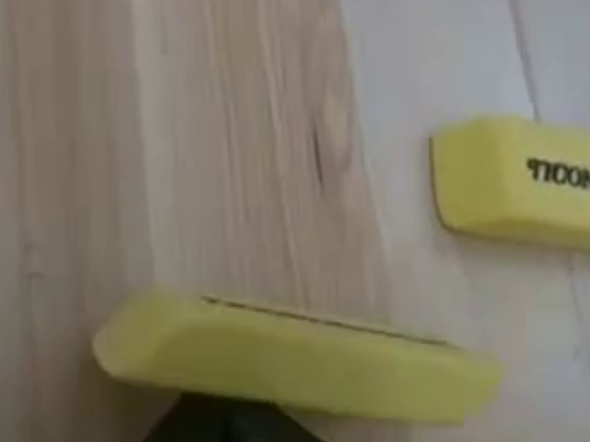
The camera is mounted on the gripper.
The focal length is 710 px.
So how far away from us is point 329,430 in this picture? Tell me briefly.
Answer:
About 0.12 m.
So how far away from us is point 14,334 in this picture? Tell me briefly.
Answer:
About 0.10 m.
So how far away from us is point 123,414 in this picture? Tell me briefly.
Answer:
About 0.10 m.
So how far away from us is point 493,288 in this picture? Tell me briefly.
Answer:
About 0.14 m.
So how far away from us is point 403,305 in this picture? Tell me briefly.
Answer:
About 0.13 m.
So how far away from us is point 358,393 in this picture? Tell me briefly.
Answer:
About 0.11 m.
